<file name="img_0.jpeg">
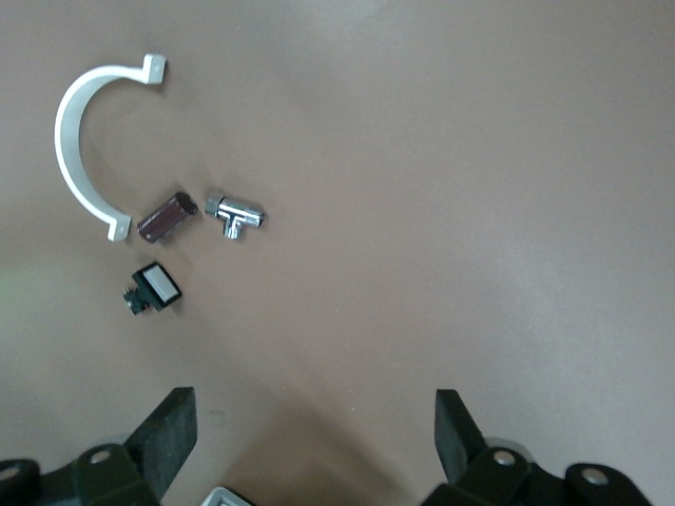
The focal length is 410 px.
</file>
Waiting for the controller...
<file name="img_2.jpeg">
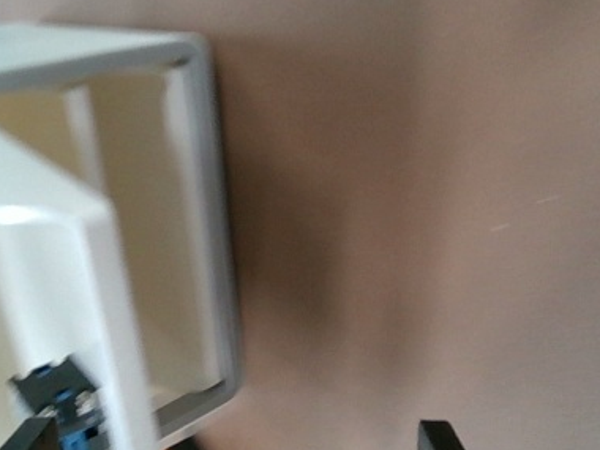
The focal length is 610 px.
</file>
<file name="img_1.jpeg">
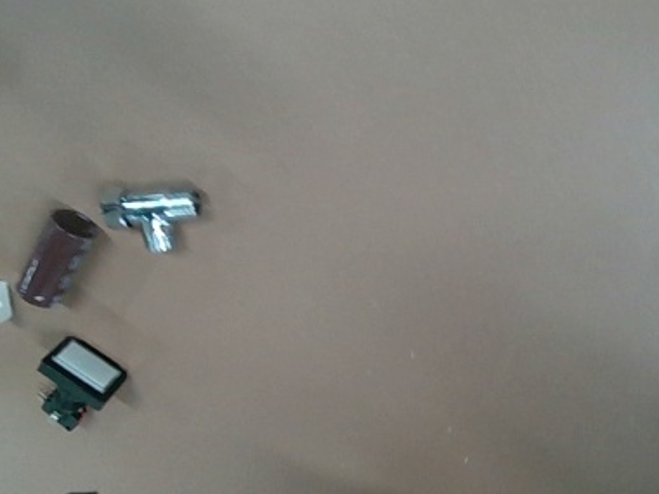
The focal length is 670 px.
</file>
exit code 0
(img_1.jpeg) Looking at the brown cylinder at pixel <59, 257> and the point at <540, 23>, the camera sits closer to the point at <540, 23>.
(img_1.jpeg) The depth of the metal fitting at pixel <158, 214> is 0.412 m.
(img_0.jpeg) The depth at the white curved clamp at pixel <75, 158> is 0.444 m.
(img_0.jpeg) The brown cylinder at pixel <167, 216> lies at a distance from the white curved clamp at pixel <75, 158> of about 0.128 m.
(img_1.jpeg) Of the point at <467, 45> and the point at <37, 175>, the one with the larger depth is the point at <37, 175>.
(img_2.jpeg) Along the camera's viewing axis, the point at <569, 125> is 0.227 m out.
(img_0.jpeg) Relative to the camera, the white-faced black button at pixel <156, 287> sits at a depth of 0.450 m.
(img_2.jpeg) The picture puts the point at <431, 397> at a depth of 0.324 m.
